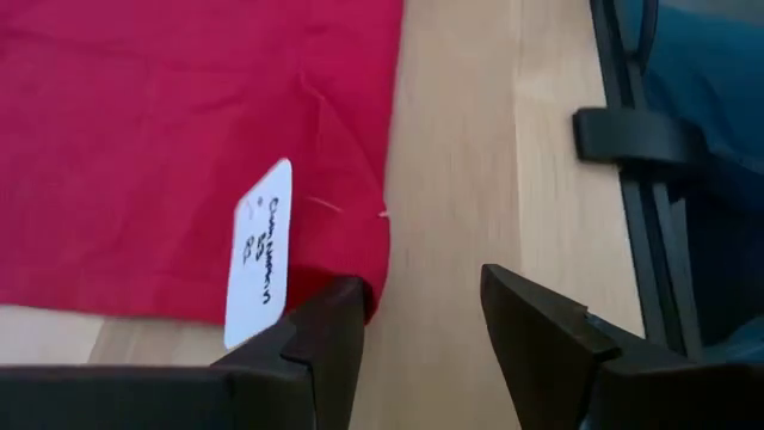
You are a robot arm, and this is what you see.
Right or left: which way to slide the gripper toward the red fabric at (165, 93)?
Confirmed: left.
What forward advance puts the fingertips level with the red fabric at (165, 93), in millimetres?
That'd be 80 millimetres.
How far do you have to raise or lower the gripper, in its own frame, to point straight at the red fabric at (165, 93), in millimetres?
It's 49 millimetres up in the gripper's frame.
